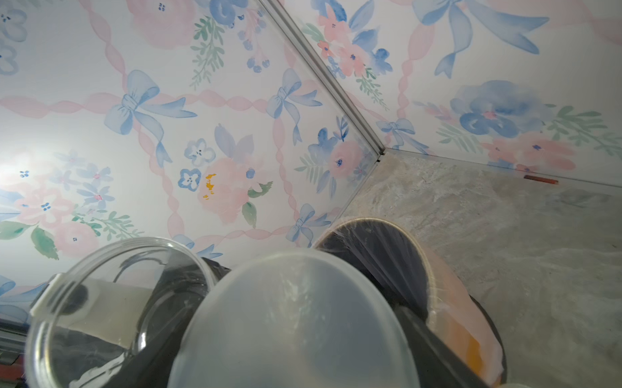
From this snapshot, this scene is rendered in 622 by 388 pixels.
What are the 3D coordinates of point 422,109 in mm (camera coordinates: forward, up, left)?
(568, 197, -274)

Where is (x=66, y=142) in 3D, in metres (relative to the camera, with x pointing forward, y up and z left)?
(0.457, 0.103, 0.526)

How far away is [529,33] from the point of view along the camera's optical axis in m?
0.319

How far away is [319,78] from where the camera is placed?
69.6 centimetres

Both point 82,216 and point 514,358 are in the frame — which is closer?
point 514,358

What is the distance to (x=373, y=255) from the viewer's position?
0.393 metres

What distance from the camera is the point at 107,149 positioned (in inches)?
19.42

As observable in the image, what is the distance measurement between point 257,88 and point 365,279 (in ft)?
2.099

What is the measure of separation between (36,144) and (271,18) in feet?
1.966

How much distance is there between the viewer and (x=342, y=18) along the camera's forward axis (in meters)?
0.495

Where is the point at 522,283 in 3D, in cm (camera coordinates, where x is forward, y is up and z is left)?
(40.4, -14.3, -36.2)

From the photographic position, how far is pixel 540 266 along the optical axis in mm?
401

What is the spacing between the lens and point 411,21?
1.342 ft

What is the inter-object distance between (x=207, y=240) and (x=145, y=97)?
385 millimetres

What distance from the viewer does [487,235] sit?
475 millimetres

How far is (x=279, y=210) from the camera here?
0.759 meters

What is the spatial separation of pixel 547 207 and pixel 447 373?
54.5 cm

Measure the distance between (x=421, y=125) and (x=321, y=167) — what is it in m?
0.326

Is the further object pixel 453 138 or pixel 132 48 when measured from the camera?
pixel 453 138

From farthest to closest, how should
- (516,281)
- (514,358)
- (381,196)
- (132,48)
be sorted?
(381,196) > (132,48) > (516,281) > (514,358)

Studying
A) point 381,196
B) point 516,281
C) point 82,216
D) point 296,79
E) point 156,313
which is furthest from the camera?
point 381,196

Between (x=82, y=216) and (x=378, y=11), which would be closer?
(x=378, y=11)

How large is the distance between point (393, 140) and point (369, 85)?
222mm
